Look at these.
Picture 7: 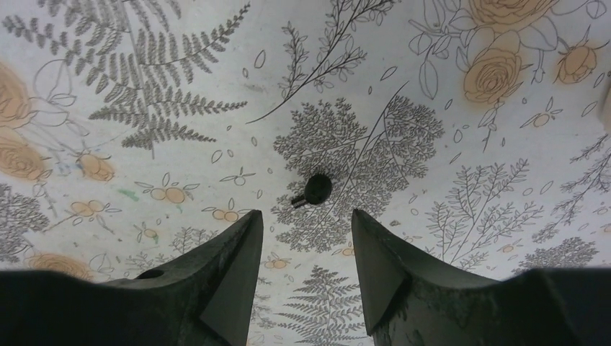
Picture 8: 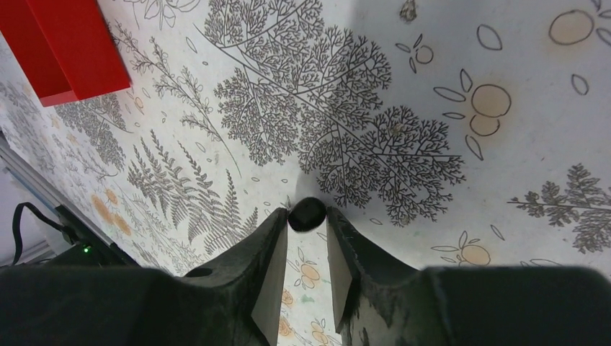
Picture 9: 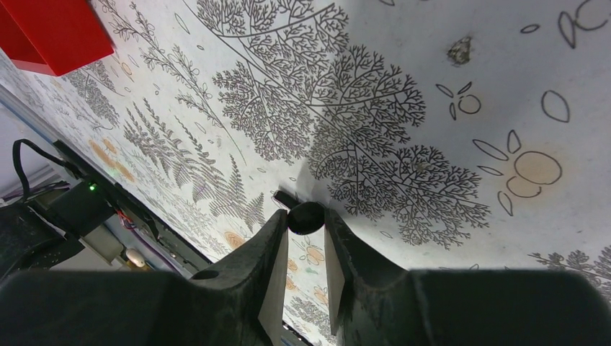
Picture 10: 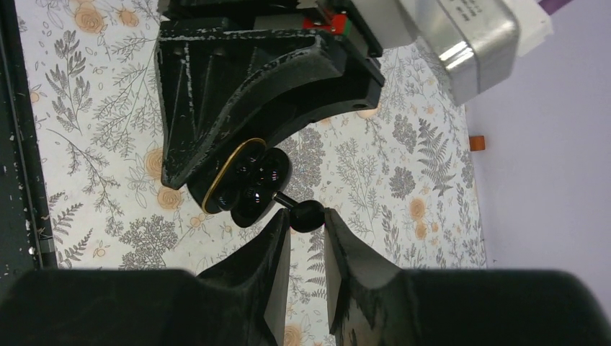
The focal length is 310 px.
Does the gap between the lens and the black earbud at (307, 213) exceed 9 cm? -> Yes
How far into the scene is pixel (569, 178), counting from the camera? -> Approx. 53.0 cm
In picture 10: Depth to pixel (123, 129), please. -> Approx. 35.2 cm
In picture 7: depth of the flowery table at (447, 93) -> Approx. 15.3 cm
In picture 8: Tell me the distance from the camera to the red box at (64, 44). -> Approx. 16.9 cm
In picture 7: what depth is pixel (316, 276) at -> Approx. 25.1 cm
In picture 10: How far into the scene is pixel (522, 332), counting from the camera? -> Approx. 2.9 cm
